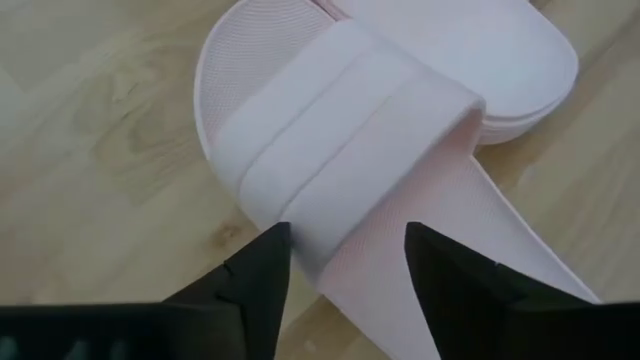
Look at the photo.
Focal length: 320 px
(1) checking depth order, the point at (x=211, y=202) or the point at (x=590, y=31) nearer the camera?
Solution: The point at (x=211, y=202)
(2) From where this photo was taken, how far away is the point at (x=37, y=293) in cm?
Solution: Around 15.6 centimetres
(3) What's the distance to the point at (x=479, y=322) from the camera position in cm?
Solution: Around 6.6 centimetres
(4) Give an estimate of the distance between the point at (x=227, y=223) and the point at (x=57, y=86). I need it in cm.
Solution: Around 12.4 centimetres
